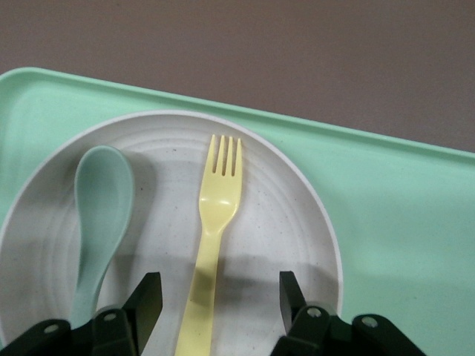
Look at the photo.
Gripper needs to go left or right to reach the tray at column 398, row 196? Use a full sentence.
To bring the tool in line with the tray at column 398, row 196, nudge it right.
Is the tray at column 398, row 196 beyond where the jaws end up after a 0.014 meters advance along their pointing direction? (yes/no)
yes
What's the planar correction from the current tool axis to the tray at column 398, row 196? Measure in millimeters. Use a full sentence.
The in-plane displacement from the gripper axis to the tray at column 398, row 196 amounts to 114 millimeters right and 46 millimeters up.
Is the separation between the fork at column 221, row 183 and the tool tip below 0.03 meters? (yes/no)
no
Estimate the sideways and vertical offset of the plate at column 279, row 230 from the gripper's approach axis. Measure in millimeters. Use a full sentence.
To center the plate at column 279, row 230 on the tool axis, the gripper moves 37 millimeters right and 24 millimeters up.
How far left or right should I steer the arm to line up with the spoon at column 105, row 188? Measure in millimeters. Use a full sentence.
Measured sideways from the fingers, the position of the spoon at column 105, row 188 is 72 millimeters left.
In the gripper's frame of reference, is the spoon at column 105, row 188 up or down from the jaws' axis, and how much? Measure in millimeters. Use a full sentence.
The up/down offset of the spoon at column 105, row 188 from the tool axis, in gripper coordinates, is 52 millimeters up.
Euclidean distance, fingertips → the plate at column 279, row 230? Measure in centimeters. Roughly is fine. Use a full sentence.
The gap between the jaw tips and the plate at column 279, row 230 is about 5 centimeters.
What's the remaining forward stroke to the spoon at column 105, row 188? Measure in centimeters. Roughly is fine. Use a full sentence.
Along the gripper's pointing direction, the spoon at column 105, row 188 lies ahead of the fingertips by 2 centimeters.
